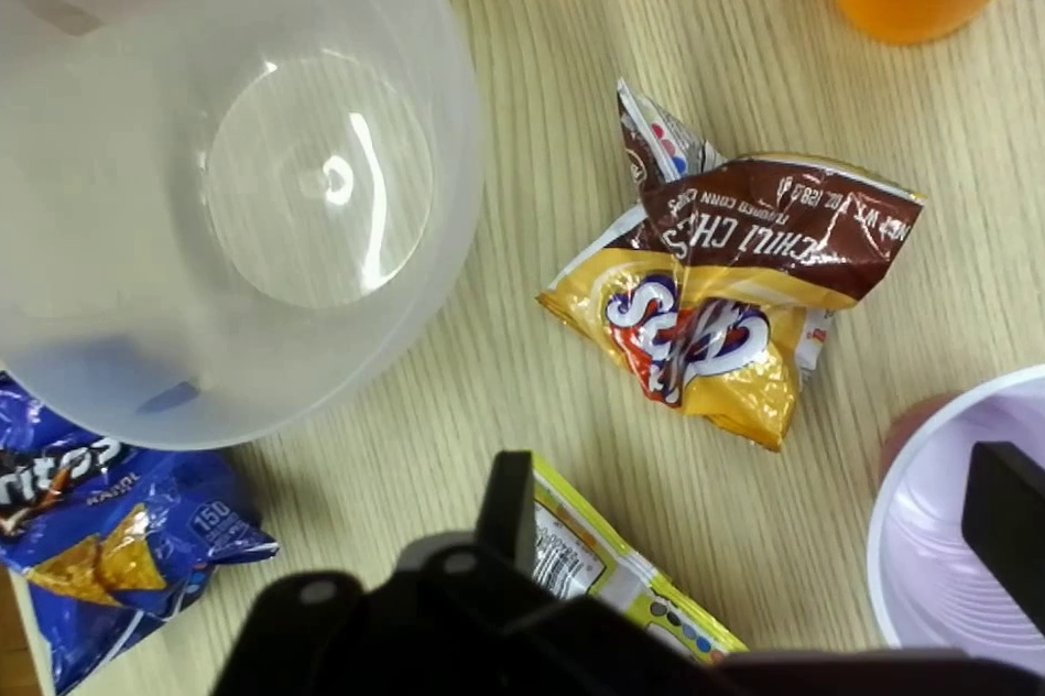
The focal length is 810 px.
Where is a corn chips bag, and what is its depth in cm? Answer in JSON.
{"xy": [735, 281], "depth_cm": 25.0}
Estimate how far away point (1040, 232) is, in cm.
28.8
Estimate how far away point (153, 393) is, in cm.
30.1
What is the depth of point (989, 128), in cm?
28.9
